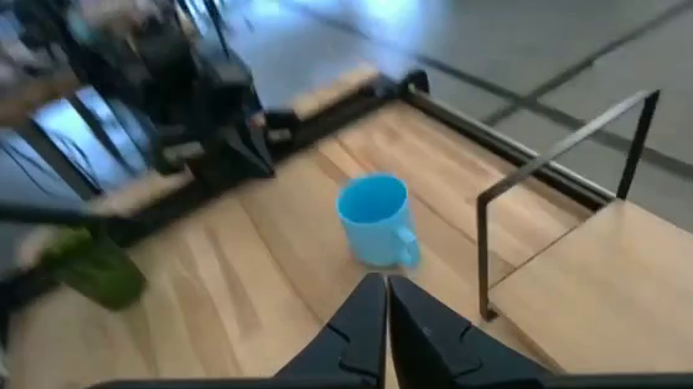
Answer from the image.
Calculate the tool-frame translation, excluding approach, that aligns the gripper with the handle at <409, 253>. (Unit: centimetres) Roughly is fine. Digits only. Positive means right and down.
5, 14

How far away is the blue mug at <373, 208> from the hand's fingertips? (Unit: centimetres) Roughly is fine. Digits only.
42

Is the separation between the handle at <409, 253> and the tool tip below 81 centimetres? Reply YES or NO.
YES

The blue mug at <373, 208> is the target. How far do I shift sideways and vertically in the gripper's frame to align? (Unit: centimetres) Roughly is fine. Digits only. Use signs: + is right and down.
1, 11

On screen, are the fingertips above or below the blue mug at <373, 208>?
below

